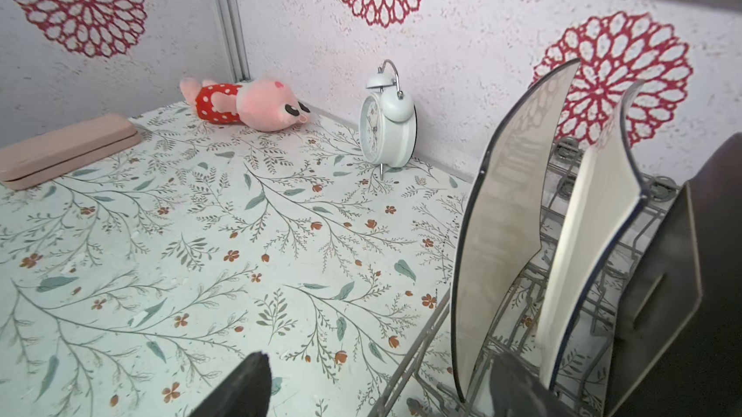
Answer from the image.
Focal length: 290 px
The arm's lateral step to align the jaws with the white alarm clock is fifteen millimetres right.
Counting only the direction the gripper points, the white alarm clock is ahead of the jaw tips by three hundred fifty-one millimetres.
